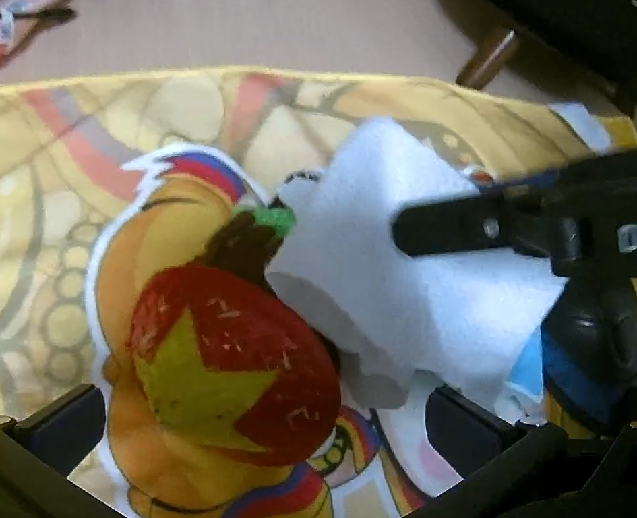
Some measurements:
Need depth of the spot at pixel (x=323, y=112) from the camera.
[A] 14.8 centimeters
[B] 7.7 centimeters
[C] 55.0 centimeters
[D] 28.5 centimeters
D
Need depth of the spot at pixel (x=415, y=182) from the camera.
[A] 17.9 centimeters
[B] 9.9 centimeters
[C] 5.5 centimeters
A
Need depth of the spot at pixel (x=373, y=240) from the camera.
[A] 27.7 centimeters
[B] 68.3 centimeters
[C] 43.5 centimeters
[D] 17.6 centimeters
D
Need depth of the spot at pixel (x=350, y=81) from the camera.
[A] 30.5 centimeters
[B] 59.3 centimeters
A
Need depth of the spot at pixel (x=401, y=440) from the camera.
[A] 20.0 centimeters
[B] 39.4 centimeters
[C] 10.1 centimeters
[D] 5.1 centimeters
A
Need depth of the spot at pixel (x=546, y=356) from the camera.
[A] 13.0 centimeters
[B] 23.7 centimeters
B
